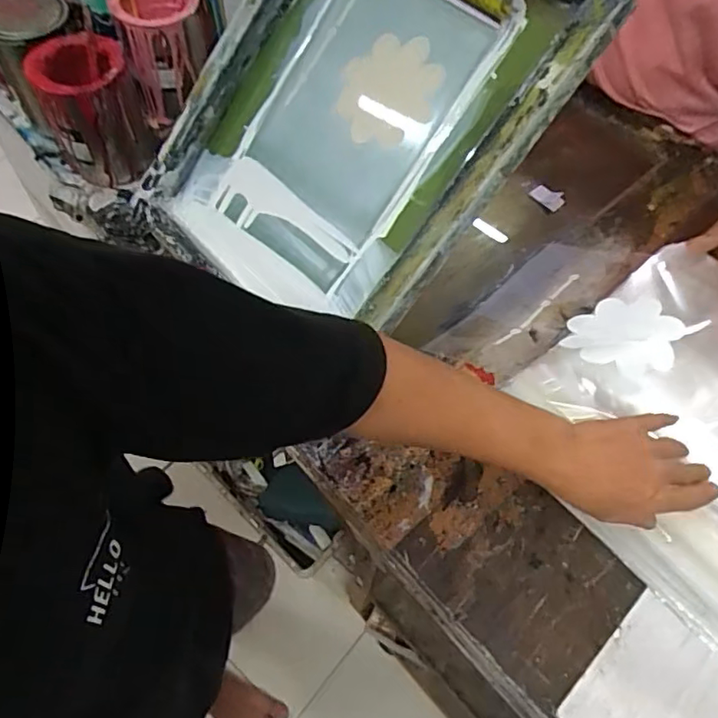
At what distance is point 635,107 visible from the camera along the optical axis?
0.892 m

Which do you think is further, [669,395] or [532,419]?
[669,395]

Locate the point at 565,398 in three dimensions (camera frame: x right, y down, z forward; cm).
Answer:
(19.4, 3.7, 54.9)

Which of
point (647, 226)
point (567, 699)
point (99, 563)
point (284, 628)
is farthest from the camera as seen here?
point (284, 628)

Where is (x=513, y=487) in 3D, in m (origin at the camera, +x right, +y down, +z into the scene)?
(0.158, 0.131, 0.597)

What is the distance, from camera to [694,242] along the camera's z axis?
638 mm

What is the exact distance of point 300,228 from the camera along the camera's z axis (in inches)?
25.48

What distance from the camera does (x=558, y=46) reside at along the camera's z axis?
1.626ft

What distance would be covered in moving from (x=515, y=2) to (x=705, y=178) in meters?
0.450

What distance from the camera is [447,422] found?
1.435 feet

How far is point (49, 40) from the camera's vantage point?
0.750m

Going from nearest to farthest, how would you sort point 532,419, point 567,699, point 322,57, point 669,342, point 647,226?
point 532,419, point 567,699, point 669,342, point 322,57, point 647,226

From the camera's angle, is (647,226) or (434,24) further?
(647,226)

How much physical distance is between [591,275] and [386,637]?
0.791 m

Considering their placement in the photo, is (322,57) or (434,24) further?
(322,57)

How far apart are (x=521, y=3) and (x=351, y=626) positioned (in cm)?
120.3

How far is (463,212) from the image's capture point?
52.8cm

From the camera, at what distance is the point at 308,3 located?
2.180 ft

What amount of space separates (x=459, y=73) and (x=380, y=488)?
1.384 feet

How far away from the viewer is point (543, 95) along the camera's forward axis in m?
0.502

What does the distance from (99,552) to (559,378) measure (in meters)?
0.424

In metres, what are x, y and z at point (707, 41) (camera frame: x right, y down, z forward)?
(0.469, -0.428, 0.789)

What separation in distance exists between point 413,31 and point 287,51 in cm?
15.8
